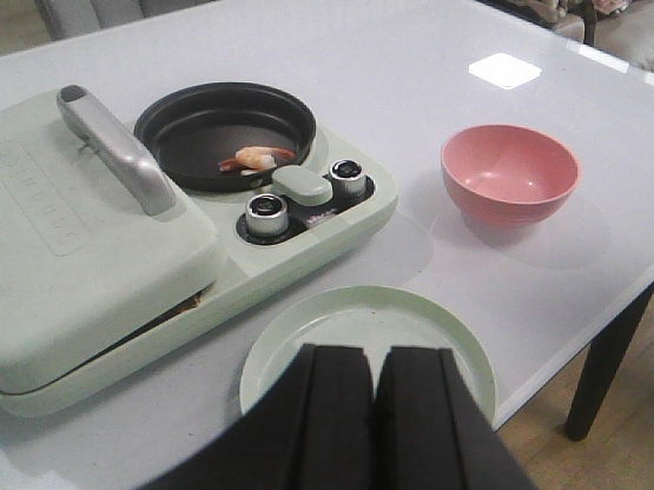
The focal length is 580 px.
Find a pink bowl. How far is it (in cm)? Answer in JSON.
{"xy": [509, 176], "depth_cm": 61.4}
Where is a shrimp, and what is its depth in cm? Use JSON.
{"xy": [257, 158], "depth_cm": 52.1}
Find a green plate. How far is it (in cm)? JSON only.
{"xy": [372, 318], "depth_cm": 48.4}
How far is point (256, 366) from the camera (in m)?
0.432
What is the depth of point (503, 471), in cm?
7.8
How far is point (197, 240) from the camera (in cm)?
39.7
